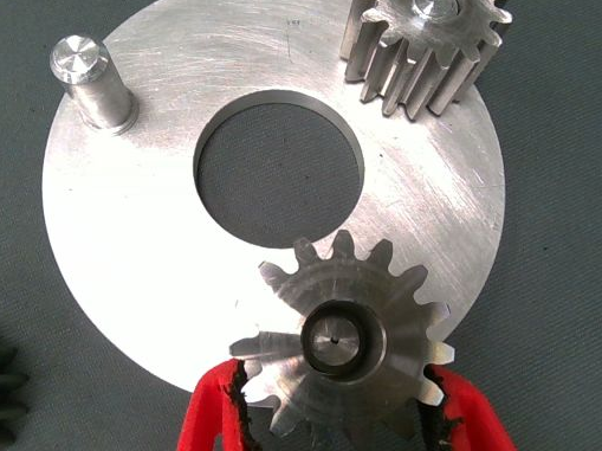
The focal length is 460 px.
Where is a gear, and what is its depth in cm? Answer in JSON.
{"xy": [421, 37], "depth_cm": 11.8}
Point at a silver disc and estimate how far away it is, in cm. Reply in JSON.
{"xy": [159, 276], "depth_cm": 12.8}
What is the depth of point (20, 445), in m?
0.122
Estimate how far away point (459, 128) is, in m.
0.142
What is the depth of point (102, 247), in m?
0.129
